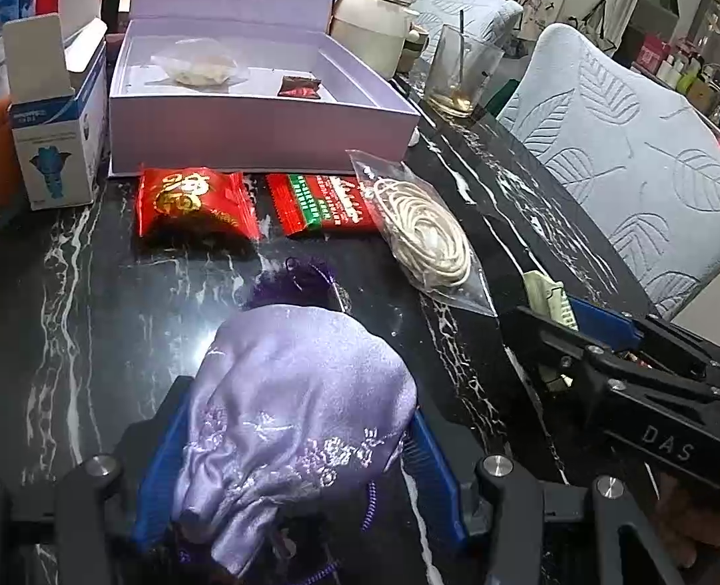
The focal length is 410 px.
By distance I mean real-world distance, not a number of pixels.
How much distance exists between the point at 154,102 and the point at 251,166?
0.267ft

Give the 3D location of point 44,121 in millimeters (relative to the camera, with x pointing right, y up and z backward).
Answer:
(-155, 87, -147)

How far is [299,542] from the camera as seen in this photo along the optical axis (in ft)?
0.43

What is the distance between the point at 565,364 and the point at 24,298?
24.5 cm

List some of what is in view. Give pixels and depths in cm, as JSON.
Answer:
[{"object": "red-green packet", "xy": [324, 205], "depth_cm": 24.9}, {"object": "black marble table", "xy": [97, 309], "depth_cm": 16.1}, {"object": "open lilac box", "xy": [264, 142], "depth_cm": 25.1}, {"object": "red snack packet", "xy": [197, 212], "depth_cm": 19.2}, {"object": "carton", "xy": [57, 142], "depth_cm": 16.0}, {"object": "lilac embroidered pouch", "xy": [297, 395], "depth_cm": 9.3}]

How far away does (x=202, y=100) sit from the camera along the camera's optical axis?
8.30 inches

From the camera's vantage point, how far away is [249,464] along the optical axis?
8.1 centimetres

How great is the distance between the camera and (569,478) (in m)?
0.19

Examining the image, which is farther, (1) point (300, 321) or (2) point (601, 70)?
(2) point (601, 70)

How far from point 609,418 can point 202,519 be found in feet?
0.40

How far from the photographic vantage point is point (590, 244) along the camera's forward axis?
38.1 cm

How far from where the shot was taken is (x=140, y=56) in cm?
32.6

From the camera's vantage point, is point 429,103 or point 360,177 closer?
point 360,177

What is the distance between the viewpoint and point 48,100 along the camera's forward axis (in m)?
0.14

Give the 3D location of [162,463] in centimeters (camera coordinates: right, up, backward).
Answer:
(-4.1, -3.8, -7.5)

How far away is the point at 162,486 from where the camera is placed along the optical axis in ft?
0.24

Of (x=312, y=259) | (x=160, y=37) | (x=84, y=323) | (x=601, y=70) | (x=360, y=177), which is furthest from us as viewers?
(x=601, y=70)

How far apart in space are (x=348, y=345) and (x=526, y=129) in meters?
0.58
